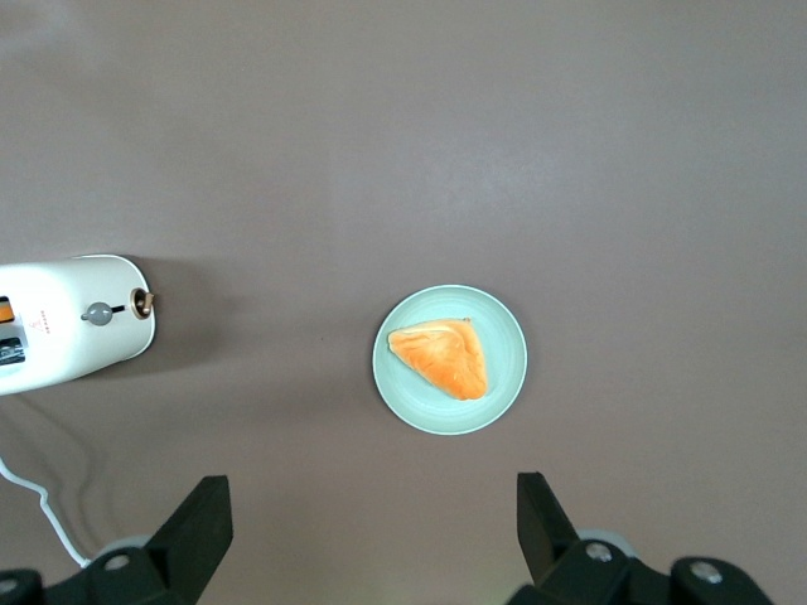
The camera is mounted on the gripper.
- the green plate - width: 0.20 m
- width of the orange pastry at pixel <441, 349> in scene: 0.10 m
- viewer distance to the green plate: 0.64 m
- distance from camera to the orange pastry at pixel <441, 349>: 0.60 m
